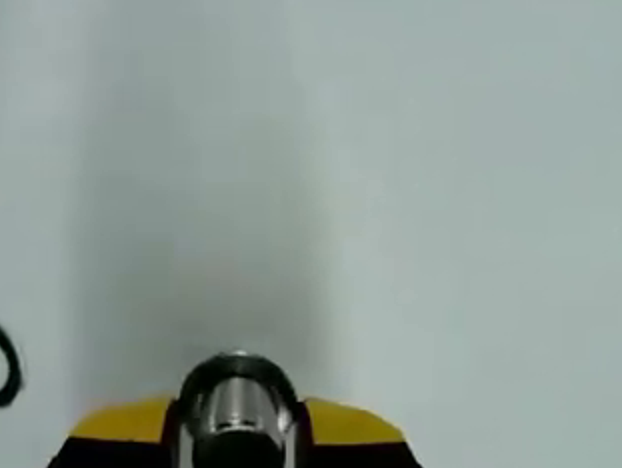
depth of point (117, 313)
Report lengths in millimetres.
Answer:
About 135 millimetres.
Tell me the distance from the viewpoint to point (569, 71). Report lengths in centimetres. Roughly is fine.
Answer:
About 19 centimetres.
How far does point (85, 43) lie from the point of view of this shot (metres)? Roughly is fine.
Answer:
About 0.15 metres.
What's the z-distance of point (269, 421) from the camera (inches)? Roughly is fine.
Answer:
About 3 inches.
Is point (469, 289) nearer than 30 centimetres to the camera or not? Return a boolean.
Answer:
True
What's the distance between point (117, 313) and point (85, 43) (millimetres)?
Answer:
About 116 millimetres.
